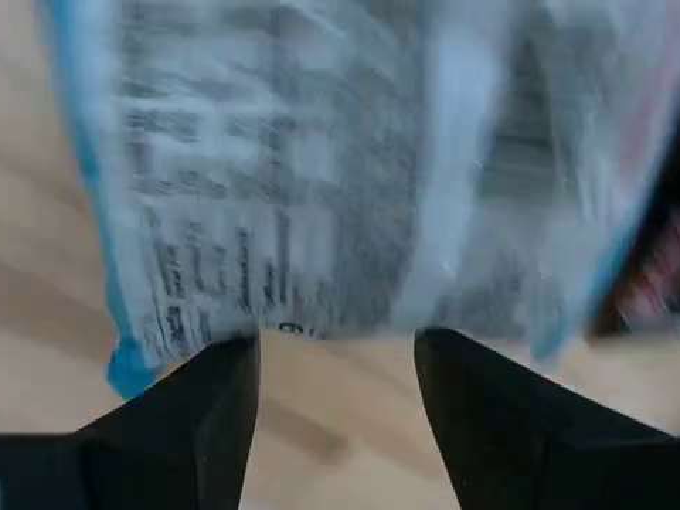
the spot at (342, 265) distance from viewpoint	97 mm
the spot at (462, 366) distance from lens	82 mm
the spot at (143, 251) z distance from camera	87 mm
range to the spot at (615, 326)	150 mm
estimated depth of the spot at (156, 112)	81 mm
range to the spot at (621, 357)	174 mm
